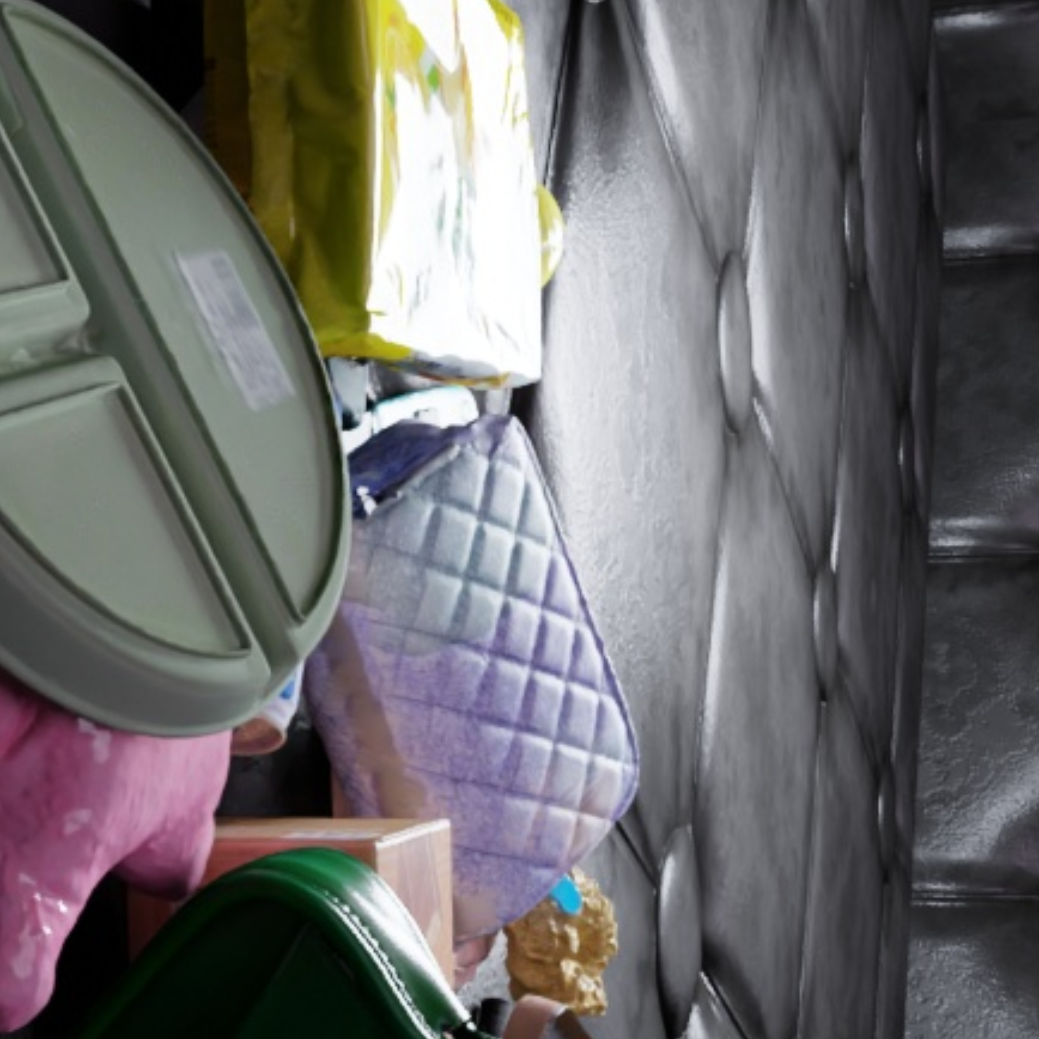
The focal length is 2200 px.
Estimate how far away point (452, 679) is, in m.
0.86
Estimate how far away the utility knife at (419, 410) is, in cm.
100.8
